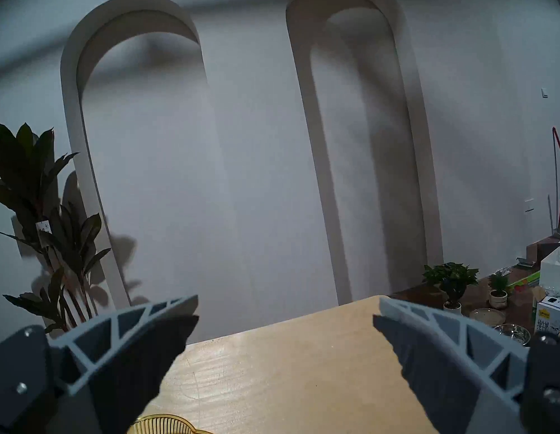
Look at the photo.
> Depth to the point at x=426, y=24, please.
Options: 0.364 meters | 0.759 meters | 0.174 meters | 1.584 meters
1.584 meters
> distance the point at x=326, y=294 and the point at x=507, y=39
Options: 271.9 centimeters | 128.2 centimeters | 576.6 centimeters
271.9 centimeters
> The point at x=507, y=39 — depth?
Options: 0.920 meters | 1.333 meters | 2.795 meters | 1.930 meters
1.930 meters
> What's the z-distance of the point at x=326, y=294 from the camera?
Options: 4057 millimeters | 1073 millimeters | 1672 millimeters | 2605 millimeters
1672 millimeters
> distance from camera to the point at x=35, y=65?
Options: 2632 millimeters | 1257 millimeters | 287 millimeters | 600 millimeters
1257 millimeters
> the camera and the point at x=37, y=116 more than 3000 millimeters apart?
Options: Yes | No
No
